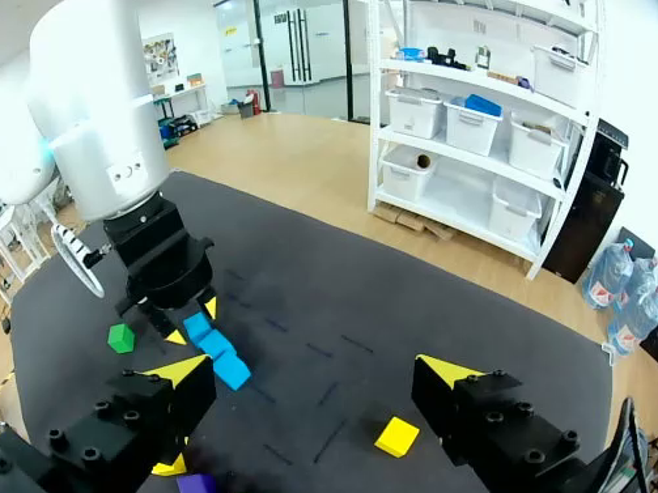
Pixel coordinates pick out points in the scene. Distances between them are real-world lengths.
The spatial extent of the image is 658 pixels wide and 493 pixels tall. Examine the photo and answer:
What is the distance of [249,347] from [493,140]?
5.058 ft

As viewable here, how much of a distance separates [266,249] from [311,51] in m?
3.29

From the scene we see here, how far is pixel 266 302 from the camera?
37.4 cm

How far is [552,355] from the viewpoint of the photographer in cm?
26.9

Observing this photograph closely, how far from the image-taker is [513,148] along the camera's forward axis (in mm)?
1003

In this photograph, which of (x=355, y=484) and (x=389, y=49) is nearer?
(x=355, y=484)

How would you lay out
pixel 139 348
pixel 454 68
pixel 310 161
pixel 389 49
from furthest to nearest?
1. pixel 310 161
2. pixel 389 49
3. pixel 454 68
4. pixel 139 348

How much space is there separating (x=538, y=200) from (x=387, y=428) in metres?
1.43

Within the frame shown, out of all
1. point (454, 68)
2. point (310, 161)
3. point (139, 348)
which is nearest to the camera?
point (139, 348)

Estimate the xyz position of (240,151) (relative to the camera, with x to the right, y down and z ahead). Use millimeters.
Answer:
(-886, -971, 2574)

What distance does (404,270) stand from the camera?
40.8 cm

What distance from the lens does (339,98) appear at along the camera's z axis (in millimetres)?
2983

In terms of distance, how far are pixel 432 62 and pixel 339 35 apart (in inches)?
79.98

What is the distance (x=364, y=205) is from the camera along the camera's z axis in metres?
1.74

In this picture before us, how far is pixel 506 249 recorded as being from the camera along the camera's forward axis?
4.017 ft

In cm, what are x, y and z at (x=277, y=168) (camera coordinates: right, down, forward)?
(-42.1, -65.7, 221.9)

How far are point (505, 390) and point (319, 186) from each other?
1.96 m

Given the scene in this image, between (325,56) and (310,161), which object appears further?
(325,56)

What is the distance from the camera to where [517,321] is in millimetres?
319

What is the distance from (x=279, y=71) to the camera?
3.08 meters

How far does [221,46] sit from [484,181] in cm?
394.0

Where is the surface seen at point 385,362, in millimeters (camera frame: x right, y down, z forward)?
(66, 135, 298)

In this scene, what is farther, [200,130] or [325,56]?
[200,130]
